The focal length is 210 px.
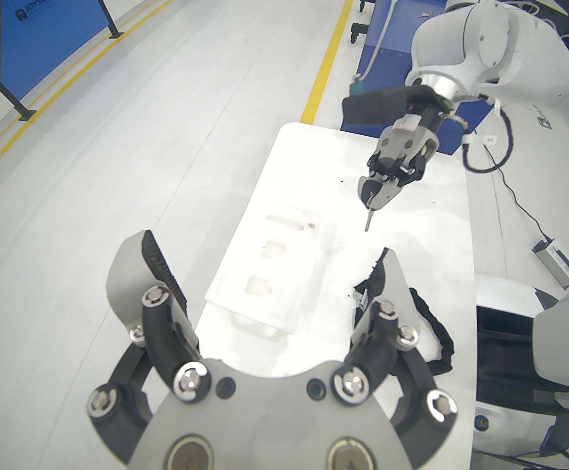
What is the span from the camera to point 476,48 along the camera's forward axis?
216mm

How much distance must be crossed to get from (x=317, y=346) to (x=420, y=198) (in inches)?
19.46

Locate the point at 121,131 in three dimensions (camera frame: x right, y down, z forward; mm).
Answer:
(-1186, -839, 1607)

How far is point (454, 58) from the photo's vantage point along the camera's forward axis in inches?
9.49

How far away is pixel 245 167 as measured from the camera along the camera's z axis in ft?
4.62

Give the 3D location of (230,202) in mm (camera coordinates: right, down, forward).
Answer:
(-257, -220, 1295)

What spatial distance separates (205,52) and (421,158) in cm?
265.5

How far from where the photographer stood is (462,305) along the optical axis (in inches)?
18.25

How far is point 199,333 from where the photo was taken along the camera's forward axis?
0.45 metres

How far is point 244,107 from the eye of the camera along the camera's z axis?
1.67m

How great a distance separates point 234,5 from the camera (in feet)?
8.31

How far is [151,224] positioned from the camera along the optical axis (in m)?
1.25

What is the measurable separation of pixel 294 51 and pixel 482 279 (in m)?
2.39

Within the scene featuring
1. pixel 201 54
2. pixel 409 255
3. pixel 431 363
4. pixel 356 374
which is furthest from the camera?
pixel 201 54

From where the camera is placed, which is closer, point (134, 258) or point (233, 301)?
point (134, 258)

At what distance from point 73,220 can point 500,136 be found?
3.17 metres

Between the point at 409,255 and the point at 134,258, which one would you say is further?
the point at 409,255
